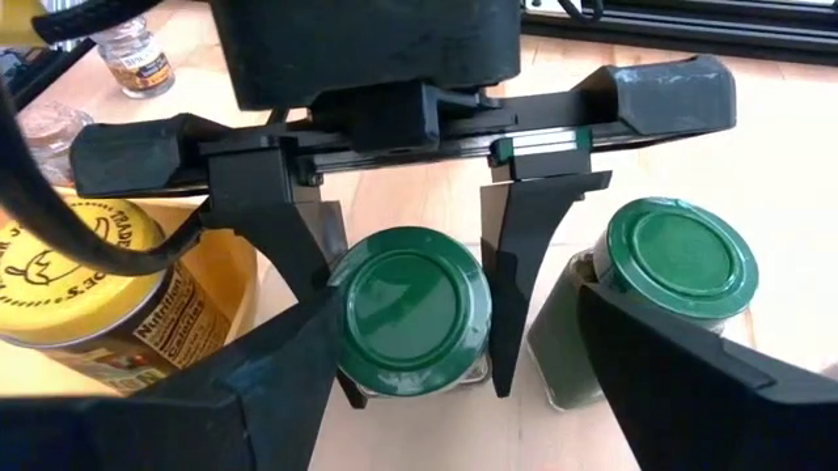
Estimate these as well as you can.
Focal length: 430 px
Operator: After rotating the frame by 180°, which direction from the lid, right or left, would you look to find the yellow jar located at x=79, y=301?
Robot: right
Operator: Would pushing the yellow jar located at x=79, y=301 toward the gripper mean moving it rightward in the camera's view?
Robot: yes
